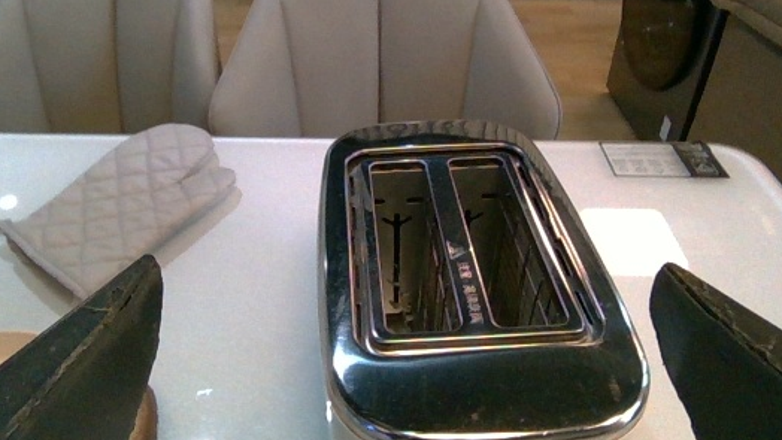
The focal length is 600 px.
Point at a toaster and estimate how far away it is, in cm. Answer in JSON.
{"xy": [476, 378], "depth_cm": 26.1}
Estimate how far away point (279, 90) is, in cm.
86.8
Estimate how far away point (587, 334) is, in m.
0.28
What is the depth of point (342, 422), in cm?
26.0
